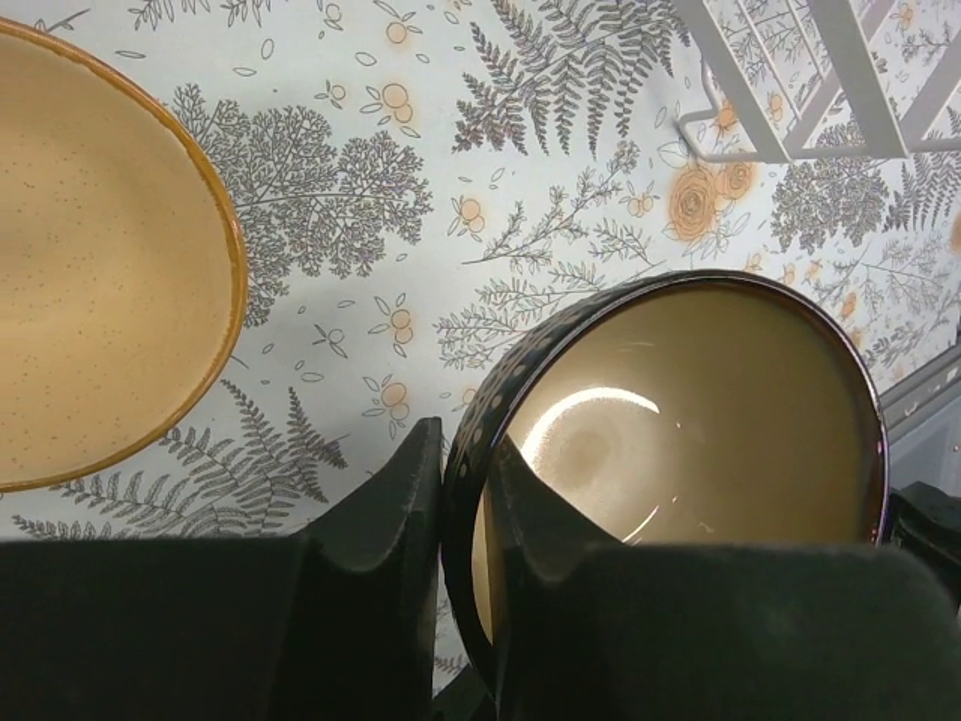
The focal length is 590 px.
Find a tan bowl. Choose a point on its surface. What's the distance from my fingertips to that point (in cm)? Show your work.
Where the fingertips would meet: at (463, 437), depth ≈ 14.9 cm
Tan bowl: at (125, 262), depth ≈ 18.8 cm
Forward = object depth − fingertip depth = 18.8 − 14.9 = 3.9 cm
Right of the fingertips ≈ -10.9 cm
Down from the fingertips ≈ -5.1 cm
Straight-line distance = √(forward² + right² + down²) = √(3.9² + (-10.9)² + (-5.1)²) = 12.7 cm
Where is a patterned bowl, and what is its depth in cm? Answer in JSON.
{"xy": [695, 406], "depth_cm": 16.7}
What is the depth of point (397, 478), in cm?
10.4
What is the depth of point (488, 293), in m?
0.294
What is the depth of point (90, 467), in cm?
15.8
